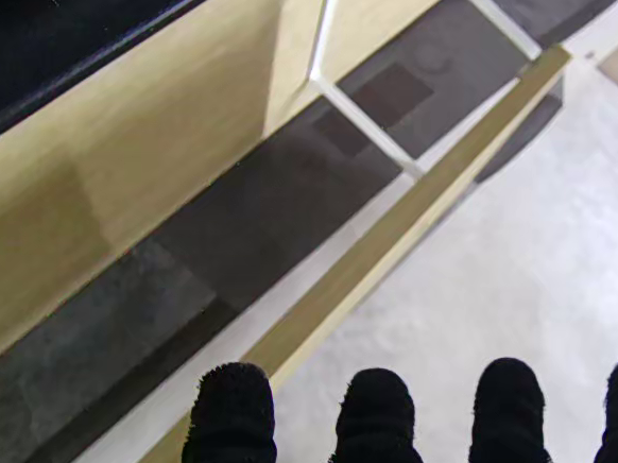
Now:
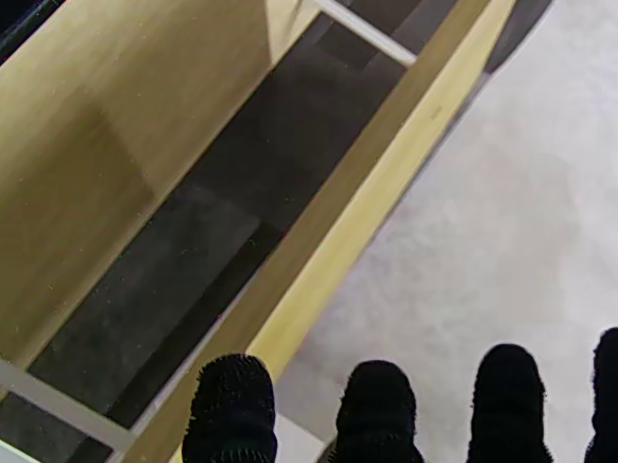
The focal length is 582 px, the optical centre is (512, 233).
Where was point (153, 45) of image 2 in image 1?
[147, 113]
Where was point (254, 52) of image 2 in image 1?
[247, 125]
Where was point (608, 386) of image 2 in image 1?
on the gripper
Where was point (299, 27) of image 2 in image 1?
[298, 106]
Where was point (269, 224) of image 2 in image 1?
[224, 300]
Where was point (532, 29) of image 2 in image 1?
[525, 146]
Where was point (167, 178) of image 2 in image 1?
[127, 236]
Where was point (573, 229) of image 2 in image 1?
[536, 352]
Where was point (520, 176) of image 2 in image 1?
[492, 289]
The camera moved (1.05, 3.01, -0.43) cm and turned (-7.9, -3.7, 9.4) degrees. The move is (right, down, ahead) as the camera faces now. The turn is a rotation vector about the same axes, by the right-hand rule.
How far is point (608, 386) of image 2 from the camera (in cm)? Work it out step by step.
Same point in image 1: it moves with the camera, so can't triangulate
Depth ≈ 13.1 cm
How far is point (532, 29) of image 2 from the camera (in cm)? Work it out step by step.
Same point in image 1: (525, 146)
Lens distortion: small
Without the rotation = (525, 146) rotated by (7.9, 3.7, -9.4) degrees = (542, 58)
Shift in y = 58 − 29 = 29 px
Pixels from centre = 58 − 233 = -175 px
Depth = (focal length × move down − pixels from centre × move ahead) ÷ shift = (582 × 3.01 − (-175) × (-0.43)) ÷ 29 = (1751.82 − 75.25) ÷ 29 = 1676.57 ÷ 29 = 57.8 cm
